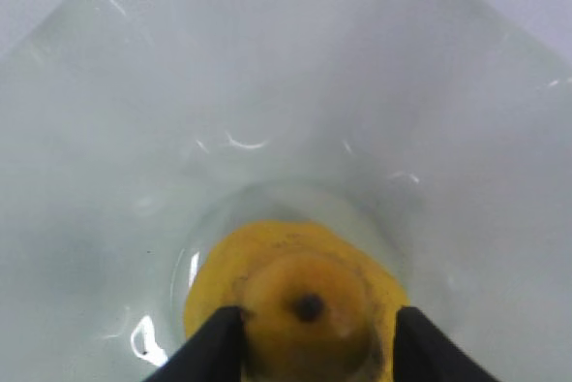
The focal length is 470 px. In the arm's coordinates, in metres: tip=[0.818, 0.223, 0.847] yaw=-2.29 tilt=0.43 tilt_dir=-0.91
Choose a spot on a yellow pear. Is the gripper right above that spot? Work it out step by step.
Yellow pear: at (319, 302)
Going straight down, the gripper lands at: (319, 341)
Gap right in the image ≈ -0.002 m
Gap up in the image ≈ 0.013 m
Image right, in the arm's axes = (cos(yaw), sin(yaw)) = (cos(-2.29), sin(-2.29)) = (-0.659, -0.752)
Image up, in the arm's axes = (-sin(yaw), cos(yaw)) = (0.752, -0.659)
Move = gap right × image right + gap up × image up = -0.002 × (-0.659, -0.752) + 0.013 × (0.752, -0.659) = (0.011, -0.007) m
New position = tip + move = (0.818, 0.223) + (0.011, -0.007) = (0.829, 0.216) m
Distance to move = √(0.011² + (-0.007)²) = 0.013 m
Lined up (within 0.02 m)? 0.013 < 0.02, so yes
